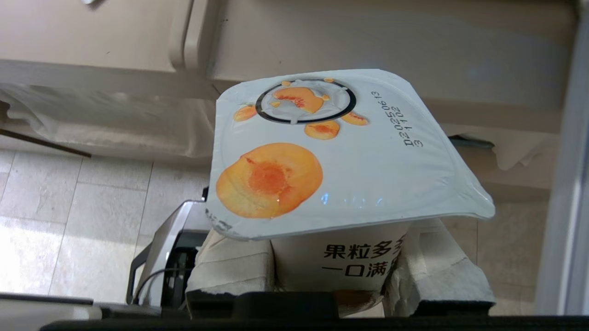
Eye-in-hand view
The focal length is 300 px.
the spot at pixel column 176, row 174 farther than the spot at pixel column 94, row 53 by: 907 mm.
camera depth of the spot at pixel column 509, row 143: 632 mm.
the spot at pixel column 94, row 53 distance from the spot at pixel column 509, row 143: 751 mm.
